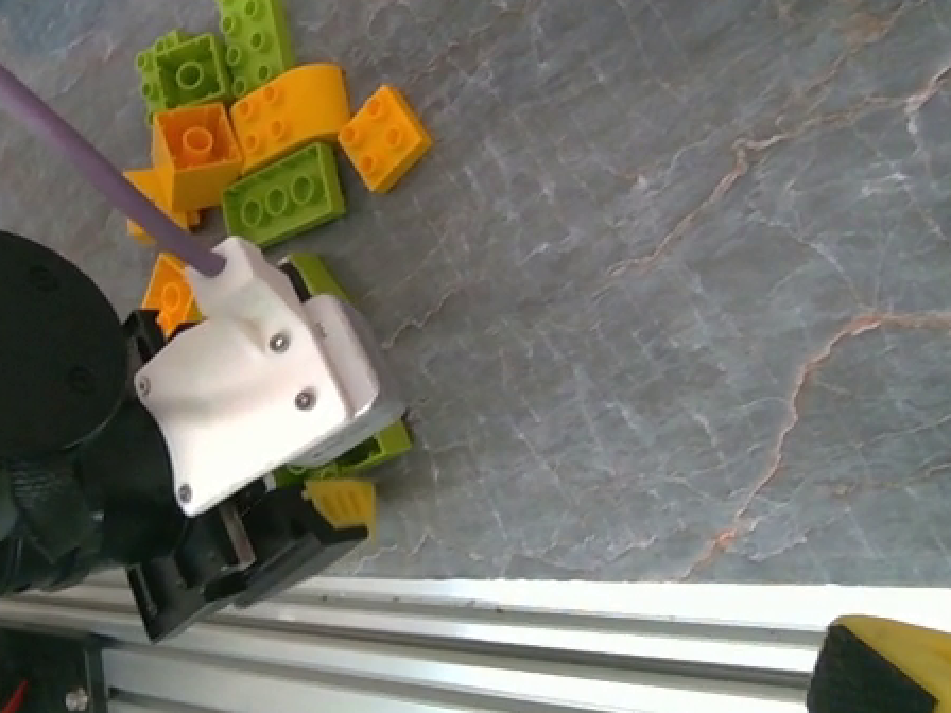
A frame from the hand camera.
From the hand's current position, the green brick located at (x=249, y=1) is to the left.
In the wrist view, the vertical jog that puts the tool tip in line with the green brick located at (x=249, y=1) is 46 millimetres up.
The distance from the camera to the green brick located at (x=249, y=1) comes out to 378 millimetres.
